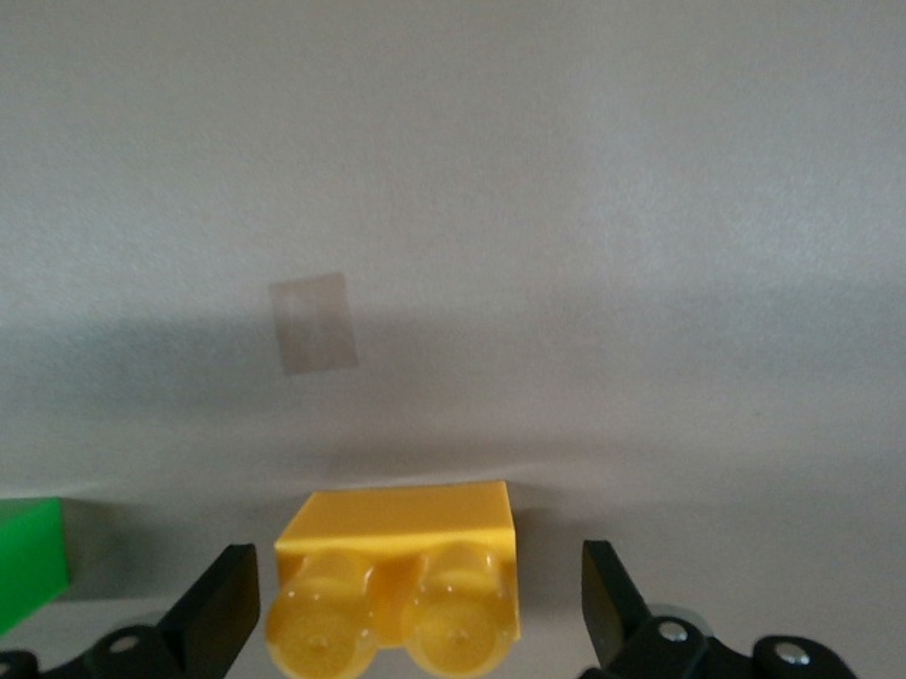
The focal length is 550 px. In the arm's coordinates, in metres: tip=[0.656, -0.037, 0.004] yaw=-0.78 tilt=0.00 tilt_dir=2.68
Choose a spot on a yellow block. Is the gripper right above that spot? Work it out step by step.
Yellow block: pixel (382, 566)
Where the gripper would land: (422, 552)
Gap right in the image ~ -0.008 m
Gap up in the image ~ 0.007 m, ignoring height (the point only appears below the landing spot because of the viewpoint)
Image right, in the arm's axes = (cos(yaw), sin(yaw)) = (cos(-0.78), sin(-0.78)) = (0.711, -0.703)
Image up, in the arm's axes = (-sin(yaw), cos(yaw)) = (0.703, 0.711)
Move = gap right * image right + gap up * image up = -0.008 * (0.711, -0.703) + 0.007 * (0.703, 0.711) = (-0.001, 0.011) m
Goal = tip + move = (0.656, -0.037) + (-0.001, 0.011) = (0.655, -0.026) m
Distance to move = sqrt((-0.001)**2 + 0.011**2) = 0.011 m
Lined up (within 0.02 m)? 0.011 < 0.02, so yes
